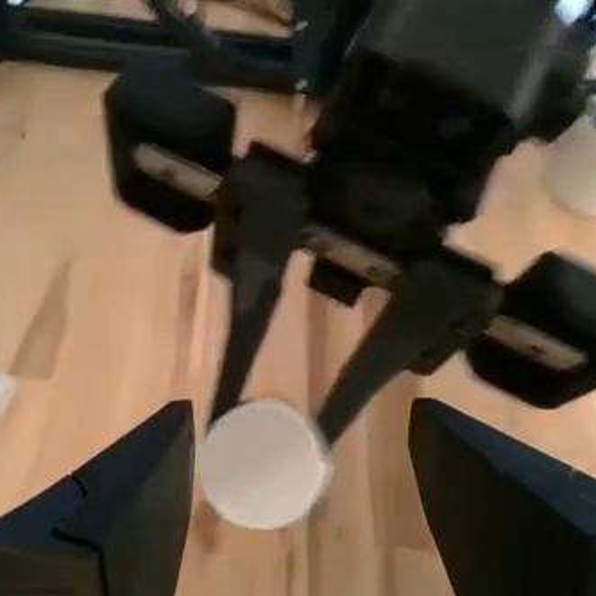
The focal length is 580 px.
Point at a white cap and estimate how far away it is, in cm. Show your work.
Location: (263, 450)
Endpoints: (210, 431), (316, 501)
Apparent size = √((316 - 210)² + (501 - 431)²) = 127 px
True size ≈ 2.9 cm
Depth = focal length × true size / apparent size = 580 × 2.9 / 127 = 13.2 cm
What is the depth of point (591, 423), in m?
0.435
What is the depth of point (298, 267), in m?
0.486
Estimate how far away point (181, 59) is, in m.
0.596
